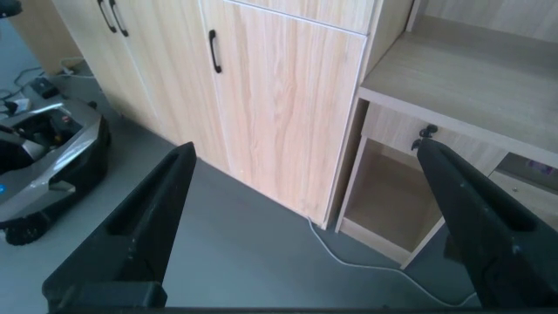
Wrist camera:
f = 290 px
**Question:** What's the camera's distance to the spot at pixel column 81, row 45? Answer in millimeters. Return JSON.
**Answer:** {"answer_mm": 1083}

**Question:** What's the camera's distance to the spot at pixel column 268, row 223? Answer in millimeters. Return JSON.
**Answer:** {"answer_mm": 1034}

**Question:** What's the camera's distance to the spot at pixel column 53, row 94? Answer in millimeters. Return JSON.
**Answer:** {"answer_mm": 1427}

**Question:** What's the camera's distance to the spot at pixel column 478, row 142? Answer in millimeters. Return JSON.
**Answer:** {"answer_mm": 532}

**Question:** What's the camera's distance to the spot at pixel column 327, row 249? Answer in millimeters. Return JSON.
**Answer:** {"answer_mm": 974}

